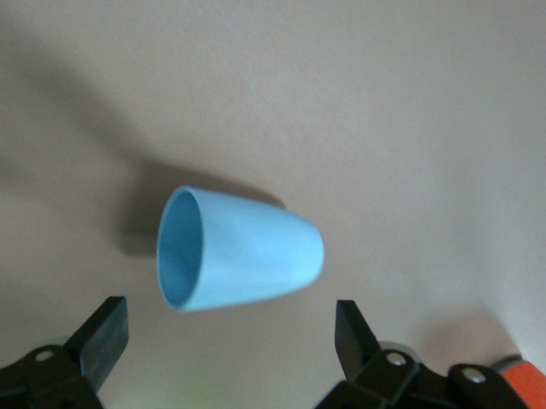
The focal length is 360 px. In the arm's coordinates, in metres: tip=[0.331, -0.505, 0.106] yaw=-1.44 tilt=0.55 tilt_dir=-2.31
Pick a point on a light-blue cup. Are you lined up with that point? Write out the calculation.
Light-blue cup: at (230, 250)
Going straight down, the gripper lands at: (208, 269)
Gap right in the picture ≈ 0.017 m
Gap up in the picture ≈ 0.003 m
Picture right, in the arm's axes = (cos(yaw), sin(yaw)) = (cos(-1.44), sin(-1.44)) = (0.130, -0.991)
Picture up, in the arm's axes = (-sin(yaw), cos(yaw)) = (0.991, 0.130)
Move = gap right · picture right + gap up · picture up = 0.017 · (0.130, -0.991) + 0.003 · (0.991, 0.130) = (0.005, -0.016) m
Target = tip + move = (0.331, -0.505) + (0.005, -0.016) = (0.336, -0.521) m
Length of the move = √(0.005² + (-0.016)²) = 0.017 m
Lined up (within 0.02 m)? 0.017 < 0.02, so yes
